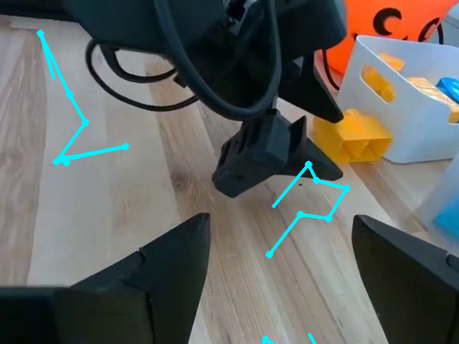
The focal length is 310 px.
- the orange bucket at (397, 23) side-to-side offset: 16.9 cm to the right
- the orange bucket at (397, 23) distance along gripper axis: 33.8 cm
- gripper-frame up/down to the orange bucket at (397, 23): 9.6 cm up
